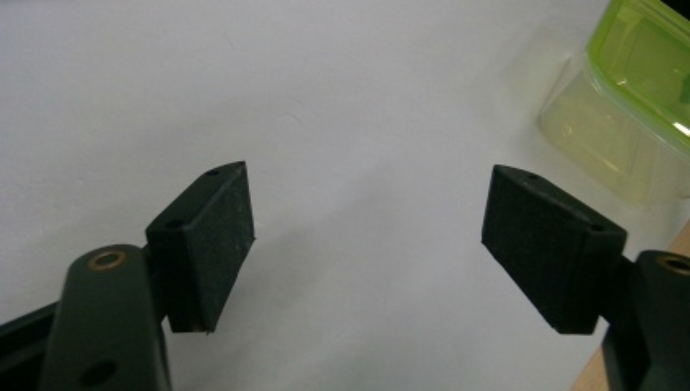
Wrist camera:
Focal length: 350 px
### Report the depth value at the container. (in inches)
6.6

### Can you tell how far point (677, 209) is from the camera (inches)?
9.3

